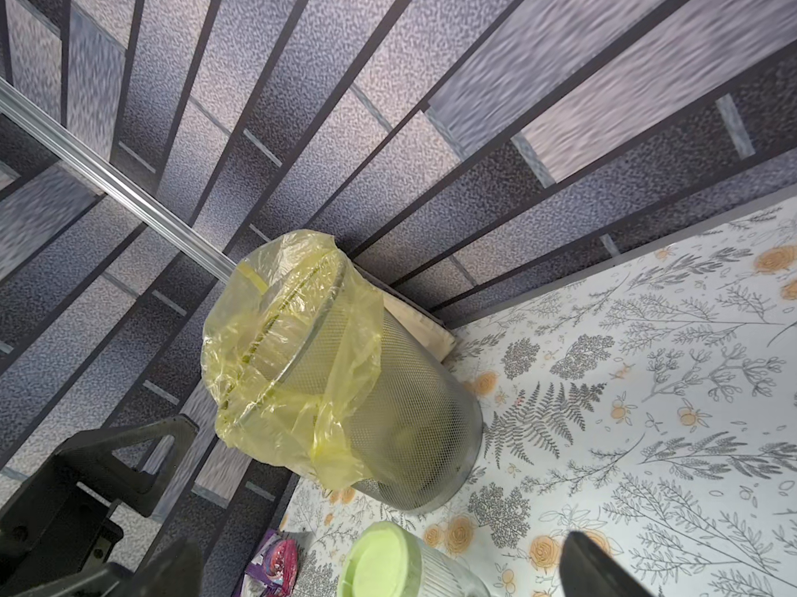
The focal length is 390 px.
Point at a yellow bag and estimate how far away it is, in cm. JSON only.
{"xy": [306, 349], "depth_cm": 36.7}
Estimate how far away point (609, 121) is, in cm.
43.0
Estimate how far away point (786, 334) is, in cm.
31.8
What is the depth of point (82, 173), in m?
0.74
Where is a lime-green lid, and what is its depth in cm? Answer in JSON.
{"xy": [379, 580], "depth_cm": 31.6}
